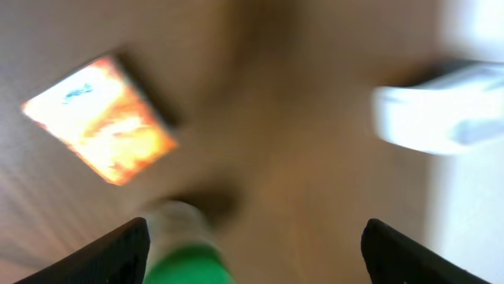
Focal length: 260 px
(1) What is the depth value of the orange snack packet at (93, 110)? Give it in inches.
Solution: 7.1 inches.
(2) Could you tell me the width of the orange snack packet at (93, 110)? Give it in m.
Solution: 0.065 meters.
